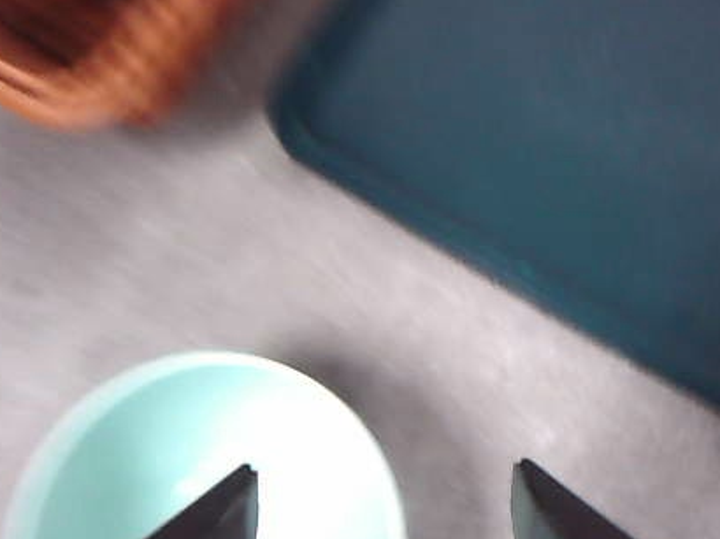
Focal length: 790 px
1. If the arm reached for the image centre instead of the basket near (69, 50), which way would it be off from the basket near (69, 50), right or left?
right
2. Hit the basket near (69, 50) sideways toward the farthest side edge of the frame. Which way is that, left or right?
right
